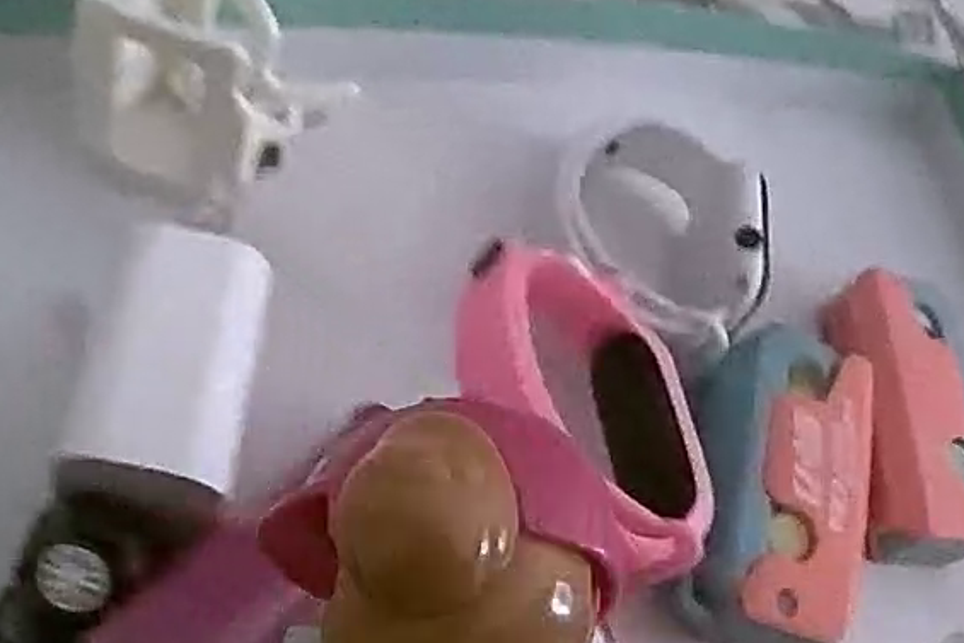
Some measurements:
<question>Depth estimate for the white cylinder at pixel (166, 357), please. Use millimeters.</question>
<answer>Around 158 mm.</answer>
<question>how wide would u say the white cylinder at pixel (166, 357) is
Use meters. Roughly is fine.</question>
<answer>I'd put it at 0.03 m.</answer>
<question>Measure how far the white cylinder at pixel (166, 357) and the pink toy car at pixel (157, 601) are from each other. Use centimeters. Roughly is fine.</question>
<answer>Roughly 4 cm in a straight line.</answer>
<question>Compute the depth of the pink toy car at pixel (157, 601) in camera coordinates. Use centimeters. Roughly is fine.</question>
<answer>Maybe 15 cm.</answer>
